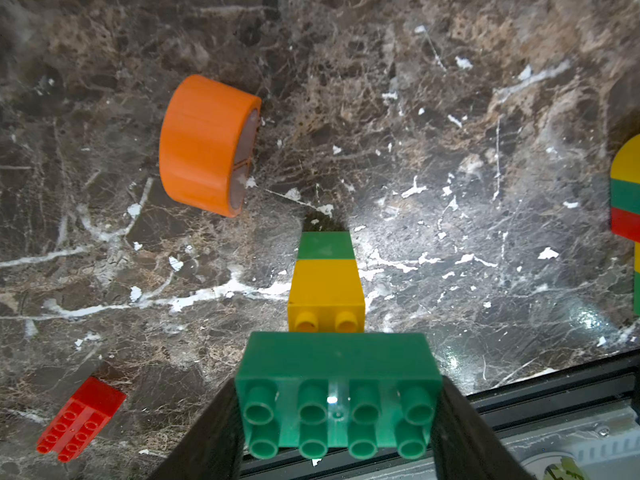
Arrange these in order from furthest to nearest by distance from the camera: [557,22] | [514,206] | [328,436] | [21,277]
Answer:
[21,277] > [514,206] > [557,22] > [328,436]

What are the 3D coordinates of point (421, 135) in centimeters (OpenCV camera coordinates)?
(6.0, -5.8, 15.4)

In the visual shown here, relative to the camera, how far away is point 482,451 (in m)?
0.061

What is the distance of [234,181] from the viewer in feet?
0.451

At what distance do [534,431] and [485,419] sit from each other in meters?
0.052

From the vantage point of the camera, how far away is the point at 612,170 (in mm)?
157

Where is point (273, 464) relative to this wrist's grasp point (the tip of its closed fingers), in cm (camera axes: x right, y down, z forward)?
(-5.0, 15.3, 16.7)

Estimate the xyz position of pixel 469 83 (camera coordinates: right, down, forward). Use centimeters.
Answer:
(8.3, -8.1, 14.4)

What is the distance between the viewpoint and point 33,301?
0.653 ft

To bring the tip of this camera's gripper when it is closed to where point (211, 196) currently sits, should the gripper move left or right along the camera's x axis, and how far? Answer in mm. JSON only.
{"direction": "left", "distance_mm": 58}

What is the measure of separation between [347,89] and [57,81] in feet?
0.502

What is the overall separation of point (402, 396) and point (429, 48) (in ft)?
0.508

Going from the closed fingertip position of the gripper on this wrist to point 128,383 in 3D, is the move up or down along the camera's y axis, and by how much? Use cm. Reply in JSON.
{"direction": "down", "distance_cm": 5.9}

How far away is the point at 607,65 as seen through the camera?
13.9 cm

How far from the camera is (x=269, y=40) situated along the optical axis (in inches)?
5.51

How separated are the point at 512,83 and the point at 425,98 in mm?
49

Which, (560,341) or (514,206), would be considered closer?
(514,206)

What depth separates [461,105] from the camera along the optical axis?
0.148m

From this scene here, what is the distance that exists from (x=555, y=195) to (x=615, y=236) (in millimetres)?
59

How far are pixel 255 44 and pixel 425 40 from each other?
0.088 m

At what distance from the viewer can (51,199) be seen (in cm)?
17.2

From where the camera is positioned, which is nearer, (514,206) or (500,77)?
(500,77)

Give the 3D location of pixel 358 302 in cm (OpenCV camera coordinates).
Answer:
(1.6, 2.4, 10.9)

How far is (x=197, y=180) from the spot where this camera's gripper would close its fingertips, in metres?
0.105

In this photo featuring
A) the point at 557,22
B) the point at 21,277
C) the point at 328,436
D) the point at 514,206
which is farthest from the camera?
the point at 21,277

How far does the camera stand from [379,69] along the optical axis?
0.468 feet

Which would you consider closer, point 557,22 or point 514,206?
point 557,22
